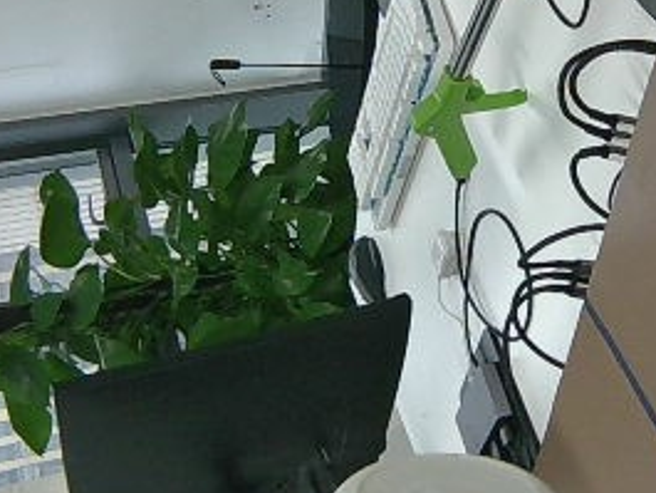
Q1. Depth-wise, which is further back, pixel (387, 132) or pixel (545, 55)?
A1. Pixel (387, 132) lies farther out.

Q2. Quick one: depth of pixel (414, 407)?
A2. Roughly 1594 millimetres from the viewpoint.

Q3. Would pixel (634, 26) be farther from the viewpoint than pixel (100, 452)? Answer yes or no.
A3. No.

